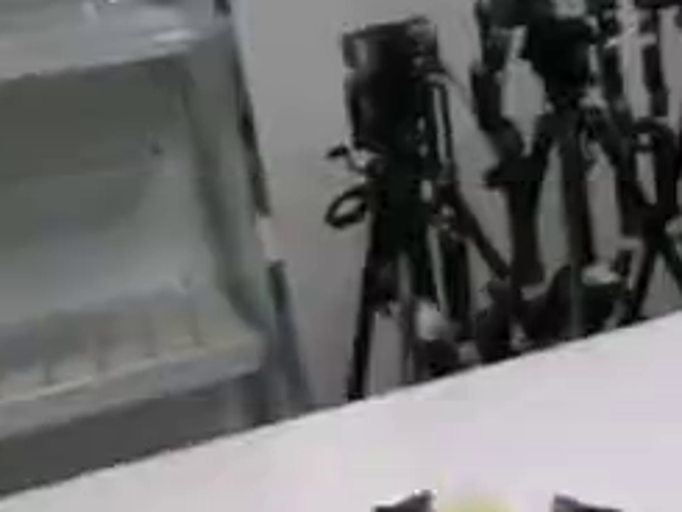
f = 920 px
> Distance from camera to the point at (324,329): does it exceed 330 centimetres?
No
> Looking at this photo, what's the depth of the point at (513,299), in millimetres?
Around 1259 millimetres
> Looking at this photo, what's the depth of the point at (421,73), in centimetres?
Around 111.6 centimetres
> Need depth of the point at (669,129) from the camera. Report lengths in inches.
Around 58.0 inches
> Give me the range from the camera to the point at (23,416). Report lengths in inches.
Around 39.4 inches
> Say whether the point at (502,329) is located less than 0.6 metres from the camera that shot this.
No
